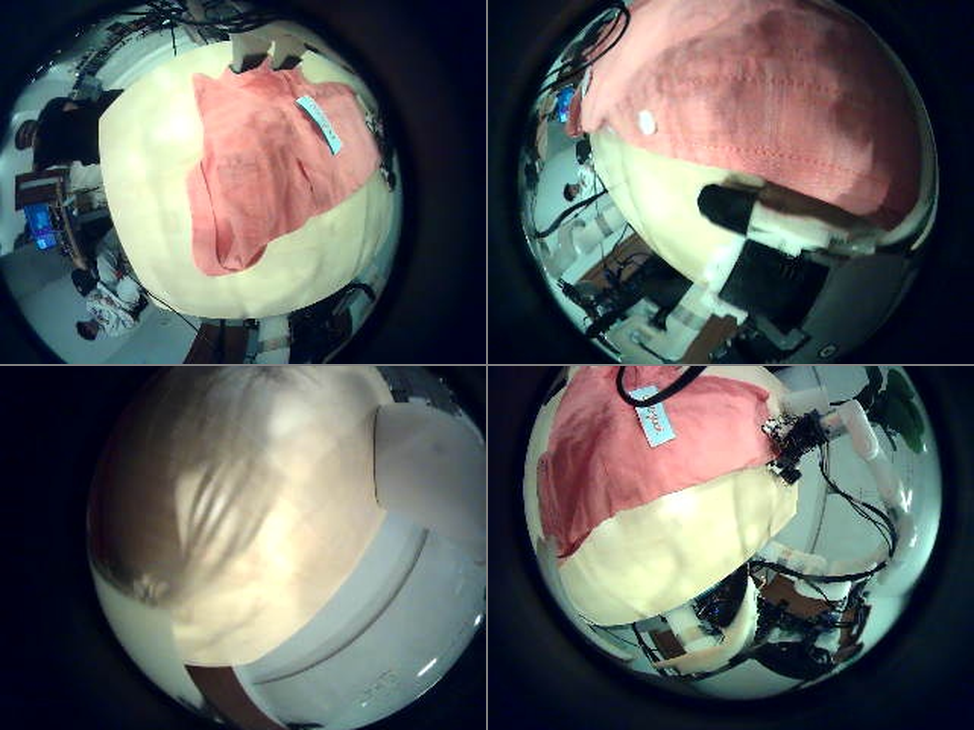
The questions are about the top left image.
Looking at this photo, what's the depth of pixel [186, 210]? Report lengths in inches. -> 8.4
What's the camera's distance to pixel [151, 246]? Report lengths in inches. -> 10.4
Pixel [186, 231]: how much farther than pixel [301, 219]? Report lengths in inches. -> 4.7
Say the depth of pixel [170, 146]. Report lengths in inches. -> 7.9
